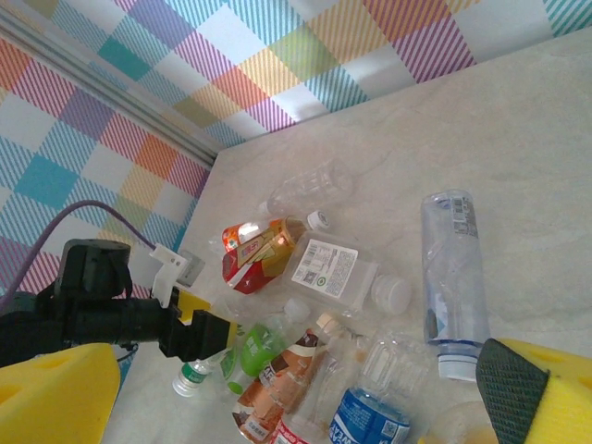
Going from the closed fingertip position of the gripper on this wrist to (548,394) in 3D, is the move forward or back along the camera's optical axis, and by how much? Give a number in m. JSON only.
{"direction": "back", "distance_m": 0.024}

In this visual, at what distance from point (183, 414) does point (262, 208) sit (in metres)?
0.357

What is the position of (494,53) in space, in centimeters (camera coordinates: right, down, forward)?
(26.5, -22.3, 47.1)

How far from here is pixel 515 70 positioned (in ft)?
1.429

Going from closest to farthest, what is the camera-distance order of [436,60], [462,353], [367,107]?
[462,353] < [436,60] < [367,107]

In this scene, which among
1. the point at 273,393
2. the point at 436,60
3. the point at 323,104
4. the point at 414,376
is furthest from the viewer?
the point at 323,104

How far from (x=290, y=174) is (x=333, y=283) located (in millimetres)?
301

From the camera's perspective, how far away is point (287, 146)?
72.4 centimetres

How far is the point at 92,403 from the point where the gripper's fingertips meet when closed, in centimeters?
4.9

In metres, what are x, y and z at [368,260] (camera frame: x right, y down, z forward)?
(0.085, 0.041, 0.400)

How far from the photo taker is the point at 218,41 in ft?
1.970

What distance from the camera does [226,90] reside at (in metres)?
0.715

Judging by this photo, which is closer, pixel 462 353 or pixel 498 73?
pixel 462 353

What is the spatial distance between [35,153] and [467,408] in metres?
0.843

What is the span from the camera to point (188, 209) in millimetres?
956

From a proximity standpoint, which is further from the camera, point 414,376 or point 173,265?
point 173,265

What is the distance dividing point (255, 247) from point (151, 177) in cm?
48.6

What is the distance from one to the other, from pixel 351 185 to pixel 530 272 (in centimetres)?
26.7

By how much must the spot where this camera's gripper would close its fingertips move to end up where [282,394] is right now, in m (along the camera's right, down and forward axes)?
(-0.012, 0.157, 0.313)

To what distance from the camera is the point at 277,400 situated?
1.328 ft

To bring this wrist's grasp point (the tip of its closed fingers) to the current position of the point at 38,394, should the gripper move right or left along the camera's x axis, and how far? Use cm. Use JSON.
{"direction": "left", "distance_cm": 4.8}

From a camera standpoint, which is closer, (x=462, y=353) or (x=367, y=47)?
(x=462, y=353)

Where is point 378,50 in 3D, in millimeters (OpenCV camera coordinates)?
(126, -250, 523)

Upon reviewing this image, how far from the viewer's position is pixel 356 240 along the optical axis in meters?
0.493

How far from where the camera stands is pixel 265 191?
0.705 meters

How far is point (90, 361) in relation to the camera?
0.082 metres

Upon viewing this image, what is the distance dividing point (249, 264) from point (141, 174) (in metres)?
0.489
